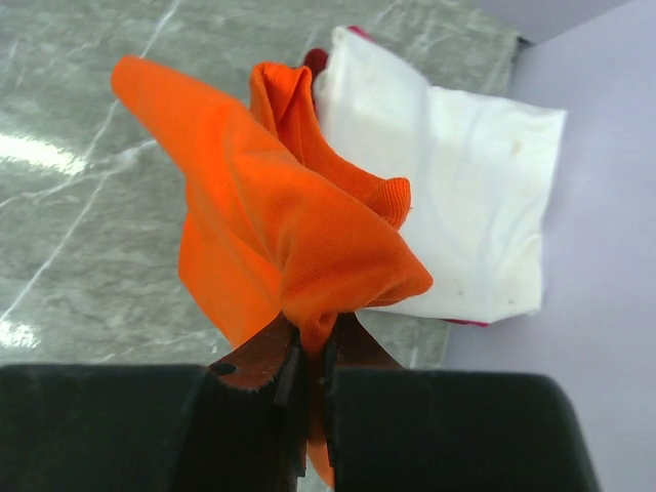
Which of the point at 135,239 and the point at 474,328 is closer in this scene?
the point at 135,239

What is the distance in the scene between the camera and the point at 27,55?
304mm

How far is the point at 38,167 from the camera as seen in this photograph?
0.31 meters

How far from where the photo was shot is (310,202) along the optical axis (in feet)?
0.38

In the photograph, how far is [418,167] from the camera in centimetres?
36.6

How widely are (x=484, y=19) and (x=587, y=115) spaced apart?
0.526 ft

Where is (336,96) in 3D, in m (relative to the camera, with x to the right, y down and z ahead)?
(0.001, -0.119, 0.325)

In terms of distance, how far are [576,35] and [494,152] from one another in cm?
18.6

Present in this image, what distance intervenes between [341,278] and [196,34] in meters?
0.33

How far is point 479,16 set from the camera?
1.497 ft

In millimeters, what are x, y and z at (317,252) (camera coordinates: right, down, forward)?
(-5, 2, 111)

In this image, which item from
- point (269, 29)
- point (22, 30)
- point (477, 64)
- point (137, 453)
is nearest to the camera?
point (137, 453)

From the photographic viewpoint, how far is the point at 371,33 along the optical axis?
1.339 ft

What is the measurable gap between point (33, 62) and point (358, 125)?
0.836ft

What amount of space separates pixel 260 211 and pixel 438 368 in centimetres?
40.6

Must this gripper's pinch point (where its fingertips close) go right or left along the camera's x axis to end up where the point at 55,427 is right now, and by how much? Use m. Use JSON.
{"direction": "left", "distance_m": 0.016}

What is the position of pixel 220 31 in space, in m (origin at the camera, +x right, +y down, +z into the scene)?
(-0.102, -0.188, 0.354)

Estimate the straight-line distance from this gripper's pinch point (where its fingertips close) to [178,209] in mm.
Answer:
248

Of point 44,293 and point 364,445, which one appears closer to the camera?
point 364,445

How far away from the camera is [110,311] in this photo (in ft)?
1.11

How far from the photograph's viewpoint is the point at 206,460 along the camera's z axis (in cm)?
3.6

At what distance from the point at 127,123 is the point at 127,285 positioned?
0.14 metres

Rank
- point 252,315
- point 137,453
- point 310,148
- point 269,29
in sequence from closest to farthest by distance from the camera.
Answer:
point 137,453
point 252,315
point 310,148
point 269,29

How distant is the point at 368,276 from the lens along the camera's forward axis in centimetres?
11.2

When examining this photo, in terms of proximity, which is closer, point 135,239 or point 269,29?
point 135,239

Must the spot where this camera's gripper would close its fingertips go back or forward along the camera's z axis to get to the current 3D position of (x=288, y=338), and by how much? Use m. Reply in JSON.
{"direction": "back", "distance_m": 0.055}

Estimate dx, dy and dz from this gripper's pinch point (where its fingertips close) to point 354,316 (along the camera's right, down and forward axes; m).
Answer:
(0.010, 0.001, -0.039)
